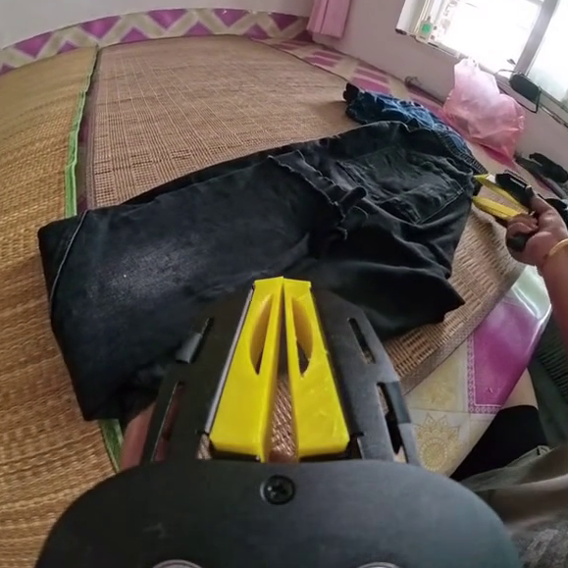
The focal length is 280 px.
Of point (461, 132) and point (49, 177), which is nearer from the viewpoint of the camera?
point (49, 177)

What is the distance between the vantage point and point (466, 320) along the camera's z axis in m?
0.469

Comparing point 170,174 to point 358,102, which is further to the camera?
point 358,102

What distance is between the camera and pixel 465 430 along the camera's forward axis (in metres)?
0.355

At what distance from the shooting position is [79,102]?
75.6cm

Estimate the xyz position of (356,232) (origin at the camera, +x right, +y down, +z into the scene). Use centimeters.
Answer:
(13.3, -9.6, 49.2)

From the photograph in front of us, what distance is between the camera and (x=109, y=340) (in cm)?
28.0

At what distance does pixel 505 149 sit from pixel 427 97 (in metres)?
0.814

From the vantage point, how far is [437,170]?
676 mm

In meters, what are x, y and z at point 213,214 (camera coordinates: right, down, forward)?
(-0.123, -0.121, 0.462)

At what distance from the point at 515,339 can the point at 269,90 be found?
4.092 ft

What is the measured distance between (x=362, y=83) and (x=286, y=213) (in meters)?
1.561

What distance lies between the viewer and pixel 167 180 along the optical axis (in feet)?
1.805

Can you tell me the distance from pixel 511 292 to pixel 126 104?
1.339m

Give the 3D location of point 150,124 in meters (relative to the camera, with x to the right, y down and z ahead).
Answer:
(-0.406, -0.482, 0.699)

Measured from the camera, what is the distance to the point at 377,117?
0.873 metres

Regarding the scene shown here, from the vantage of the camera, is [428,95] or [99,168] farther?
[428,95]

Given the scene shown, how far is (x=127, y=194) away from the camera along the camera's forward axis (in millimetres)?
502

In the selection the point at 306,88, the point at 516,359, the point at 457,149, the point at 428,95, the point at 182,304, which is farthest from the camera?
the point at 428,95

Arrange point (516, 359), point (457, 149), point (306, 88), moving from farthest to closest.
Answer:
point (306, 88) → point (457, 149) → point (516, 359)

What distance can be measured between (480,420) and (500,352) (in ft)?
0.534

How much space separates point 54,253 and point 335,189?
50.3 centimetres

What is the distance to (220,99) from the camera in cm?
88.2
